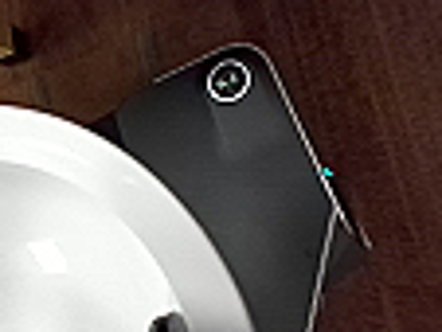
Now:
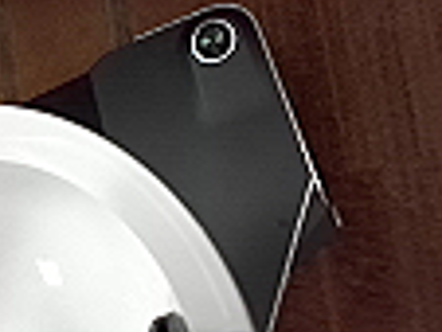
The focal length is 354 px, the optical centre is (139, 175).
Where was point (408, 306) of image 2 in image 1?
out of view
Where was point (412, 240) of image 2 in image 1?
out of view
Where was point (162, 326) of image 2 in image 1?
on the gripper
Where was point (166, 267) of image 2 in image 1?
moved
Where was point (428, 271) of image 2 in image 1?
out of view
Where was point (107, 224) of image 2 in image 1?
moved
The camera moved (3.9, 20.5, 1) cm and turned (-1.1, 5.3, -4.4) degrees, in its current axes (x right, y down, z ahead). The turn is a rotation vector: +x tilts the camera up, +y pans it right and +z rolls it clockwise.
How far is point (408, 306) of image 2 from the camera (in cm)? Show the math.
Same point in image 1: out of view, so can't triangulate
Depth ~ 56.8 cm
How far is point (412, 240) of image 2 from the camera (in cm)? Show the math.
Same point in image 1: out of view, so can't triangulate
Depth ~ 56.6 cm
